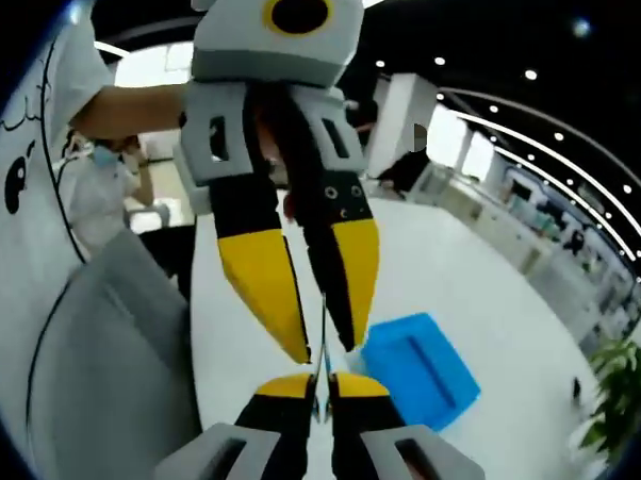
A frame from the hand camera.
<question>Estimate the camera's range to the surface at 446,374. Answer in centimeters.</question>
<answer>25.7 centimeters</answer>
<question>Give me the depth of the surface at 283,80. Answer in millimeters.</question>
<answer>93 millimeters</answer>
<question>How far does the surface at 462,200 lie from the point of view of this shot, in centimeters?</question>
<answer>280.8 centimeters</answer>
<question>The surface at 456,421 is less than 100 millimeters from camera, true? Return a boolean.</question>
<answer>false</answer>
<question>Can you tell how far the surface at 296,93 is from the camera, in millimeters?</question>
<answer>97 millimeters</answer>
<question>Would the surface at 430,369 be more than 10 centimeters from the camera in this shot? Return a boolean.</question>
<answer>true</answer>
